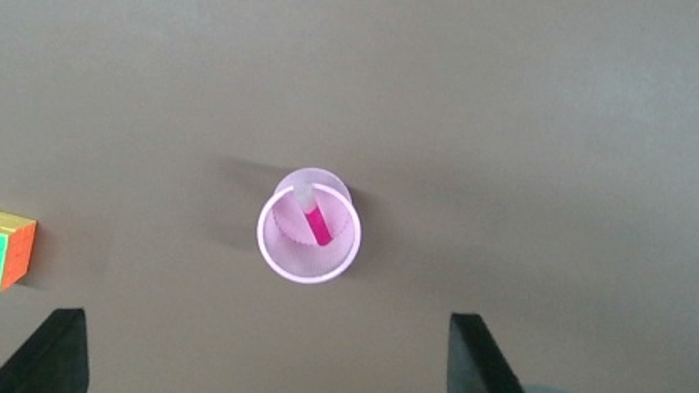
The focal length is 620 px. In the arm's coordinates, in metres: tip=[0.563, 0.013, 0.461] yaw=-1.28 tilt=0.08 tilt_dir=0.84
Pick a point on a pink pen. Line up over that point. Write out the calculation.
Pink pen: pixel (305, 195)
Where the gripper would land: (315, 181)
Offset right in the image ~ -0.010 m
Offset up in the image ~ -0.014 m
Image right, in the arm's axes = (cos(yaw), sin(yaw)) = (cos(-1.28), sin(-1.28)) = (0.287, -0.958)
Image up, in the arm's axes = (-sin(yaw), cos(yaw)) = (0.958, 0.287)
Move = offset right * image right + offset up * image up = -0.010 * (0.287, -0.958) + (-0.014) * (0.958, 0.287) = (-0.016, 0.006) m
Target = tip + move = (0.563, 0.013) + (-0.016, 0.006) = (0.547, 0.019) m
Distance to move = sqrt((-0.016)**2 + 0.006**2) = 0.017 m
Lined up to begin with (within 0.02 m)? 0.017 < 0.02, so yes
